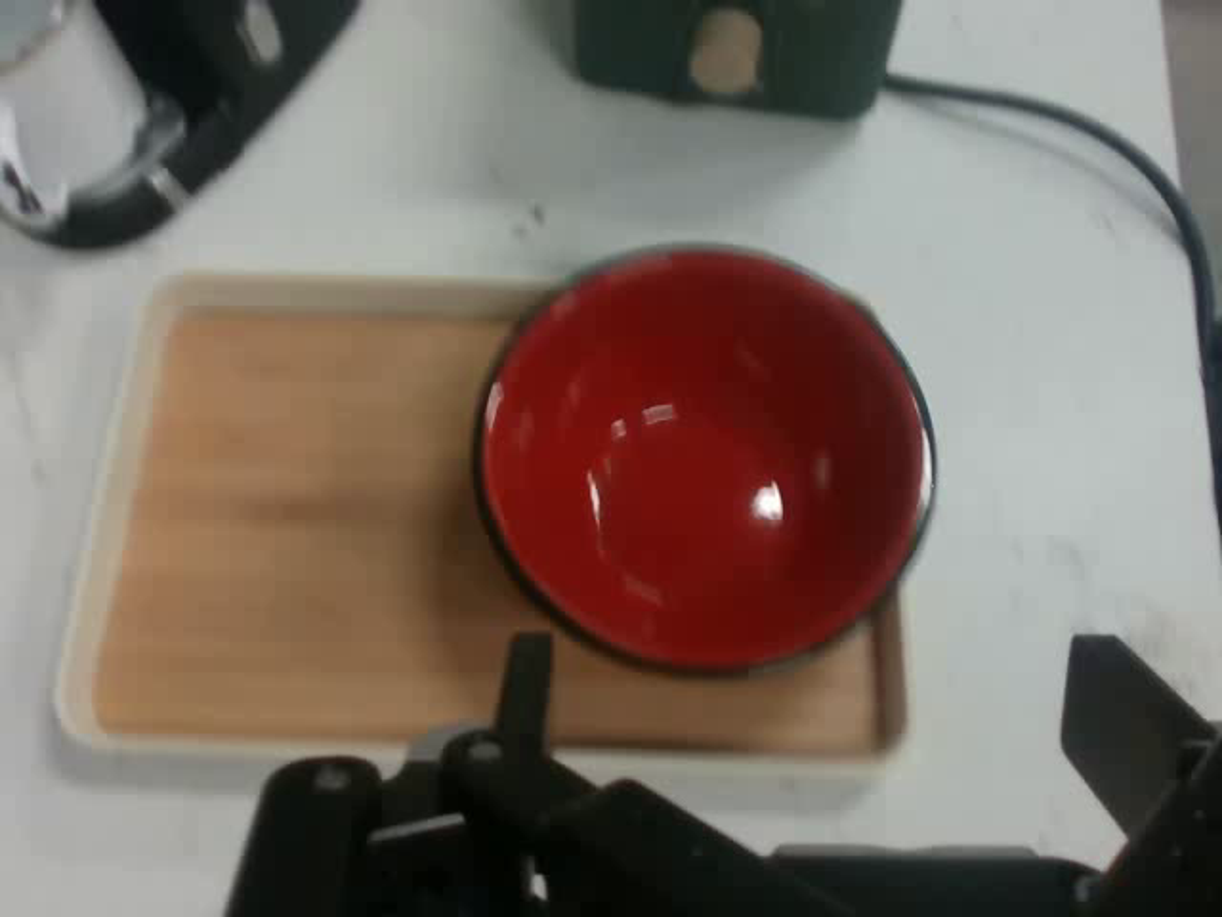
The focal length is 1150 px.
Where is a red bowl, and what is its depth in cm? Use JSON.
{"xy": [703, 455], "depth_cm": 44.2}
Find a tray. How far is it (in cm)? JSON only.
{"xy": [287, 516], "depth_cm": 44.1}
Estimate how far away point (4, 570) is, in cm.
43.5
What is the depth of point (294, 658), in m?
0.419
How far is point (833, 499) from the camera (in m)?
0.426
